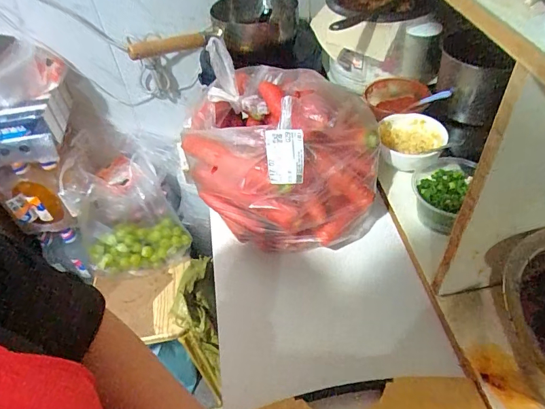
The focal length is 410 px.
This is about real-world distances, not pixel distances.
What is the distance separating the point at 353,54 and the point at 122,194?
680 mm

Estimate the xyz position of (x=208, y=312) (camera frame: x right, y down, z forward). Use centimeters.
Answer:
(-16.3, 27.9, 105.8)

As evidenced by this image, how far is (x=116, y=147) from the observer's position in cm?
119.7

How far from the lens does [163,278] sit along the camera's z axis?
1141 millimetres

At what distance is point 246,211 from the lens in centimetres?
55.5

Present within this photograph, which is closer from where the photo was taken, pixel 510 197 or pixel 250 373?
pixel 510 197

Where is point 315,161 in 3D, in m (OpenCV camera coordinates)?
(0.058, -0.058, 0.557)

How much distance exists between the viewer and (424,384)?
44.8 cm

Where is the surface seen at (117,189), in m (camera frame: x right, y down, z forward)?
(-0.413, -0.041, 1.100)

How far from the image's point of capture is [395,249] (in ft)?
1.980

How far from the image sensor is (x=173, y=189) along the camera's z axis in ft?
4.293

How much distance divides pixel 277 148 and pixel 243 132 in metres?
0.056

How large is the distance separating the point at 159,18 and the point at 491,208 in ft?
2.643

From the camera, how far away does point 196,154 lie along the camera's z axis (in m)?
0.632

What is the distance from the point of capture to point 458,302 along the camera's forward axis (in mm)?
505

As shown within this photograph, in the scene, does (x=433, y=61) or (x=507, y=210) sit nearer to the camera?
(x=507, y=210)

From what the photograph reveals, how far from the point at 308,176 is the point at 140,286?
2.417 ft

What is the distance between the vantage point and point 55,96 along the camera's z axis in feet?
3.206

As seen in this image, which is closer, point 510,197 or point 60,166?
point 510,197

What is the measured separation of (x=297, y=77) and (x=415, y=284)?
37.0 centimetres

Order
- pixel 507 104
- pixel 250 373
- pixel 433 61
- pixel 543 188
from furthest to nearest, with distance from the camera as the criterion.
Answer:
1. pixel 433 61
2. pixel 250 373
3. pixel 543 188
4. pixel 507 104

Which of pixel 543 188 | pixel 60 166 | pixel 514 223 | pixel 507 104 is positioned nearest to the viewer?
pixel 507 104

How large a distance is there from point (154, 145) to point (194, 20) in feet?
1.247
